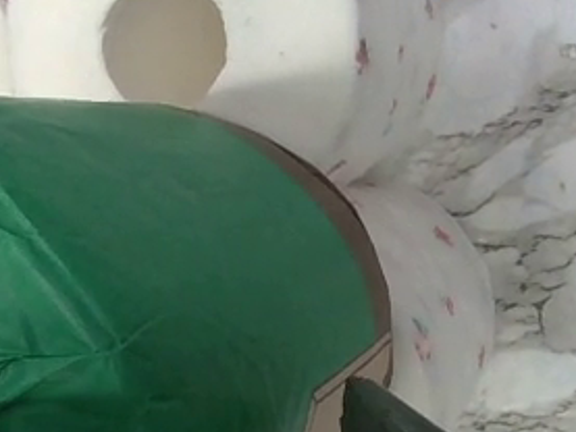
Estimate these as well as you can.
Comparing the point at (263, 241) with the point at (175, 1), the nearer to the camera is the point at (263, 241).
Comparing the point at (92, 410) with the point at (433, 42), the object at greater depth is the point at (433, 42).
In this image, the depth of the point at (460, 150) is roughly 31.9 cm.
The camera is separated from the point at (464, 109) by 31.6 cm.
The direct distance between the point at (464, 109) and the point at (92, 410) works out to 23.9 cm.
